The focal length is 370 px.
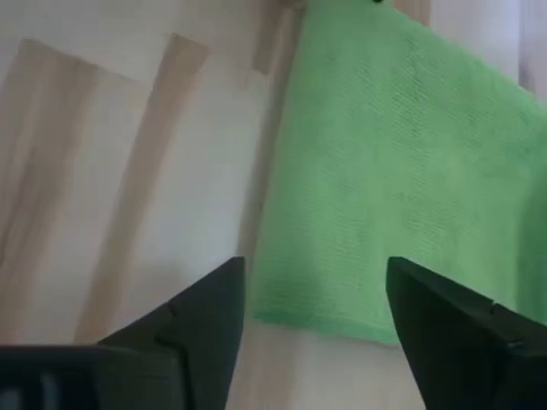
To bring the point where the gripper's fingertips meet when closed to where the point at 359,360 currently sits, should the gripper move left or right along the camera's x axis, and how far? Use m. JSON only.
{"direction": "right", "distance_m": 0.025}

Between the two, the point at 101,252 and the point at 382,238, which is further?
the point at 382,238

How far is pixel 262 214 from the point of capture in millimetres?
154

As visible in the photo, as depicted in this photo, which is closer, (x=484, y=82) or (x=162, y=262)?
(x=162, y=262)

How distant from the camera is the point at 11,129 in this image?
0.398 feet

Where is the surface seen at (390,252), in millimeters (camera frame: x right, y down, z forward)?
(54, 22, 168)

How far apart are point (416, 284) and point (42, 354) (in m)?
0.075

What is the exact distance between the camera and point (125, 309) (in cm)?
12.6

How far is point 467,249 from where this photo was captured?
0.191 metres

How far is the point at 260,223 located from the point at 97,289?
2.52 inches

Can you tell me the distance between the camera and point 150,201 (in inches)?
5.35

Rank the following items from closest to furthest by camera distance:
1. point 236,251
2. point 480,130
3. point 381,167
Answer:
point 236,251 < point 381,167 < point 480,130

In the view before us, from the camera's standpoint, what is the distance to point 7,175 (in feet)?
0.388

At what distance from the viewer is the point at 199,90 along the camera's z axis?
0.498 feet

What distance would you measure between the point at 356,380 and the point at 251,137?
0.375 ft

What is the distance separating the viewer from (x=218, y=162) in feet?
0.491

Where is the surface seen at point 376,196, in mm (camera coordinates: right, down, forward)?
(47, -4, 168)

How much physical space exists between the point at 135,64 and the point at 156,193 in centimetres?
5.1

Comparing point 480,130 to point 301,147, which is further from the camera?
point 480,130

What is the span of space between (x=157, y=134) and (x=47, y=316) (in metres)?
0.071

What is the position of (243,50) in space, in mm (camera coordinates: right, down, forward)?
(-13, -68, 164)

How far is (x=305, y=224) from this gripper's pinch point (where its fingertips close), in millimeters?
45

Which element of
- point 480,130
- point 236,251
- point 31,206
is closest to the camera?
point 31,206

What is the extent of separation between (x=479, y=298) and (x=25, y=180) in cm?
13.3

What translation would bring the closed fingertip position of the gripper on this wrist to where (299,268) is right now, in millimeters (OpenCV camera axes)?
(-3, 6, 40)

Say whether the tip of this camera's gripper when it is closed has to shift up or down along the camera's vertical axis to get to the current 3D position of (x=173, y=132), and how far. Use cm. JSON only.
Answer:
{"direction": "up", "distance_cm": 4.7}

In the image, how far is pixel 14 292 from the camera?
11.4 centimetres
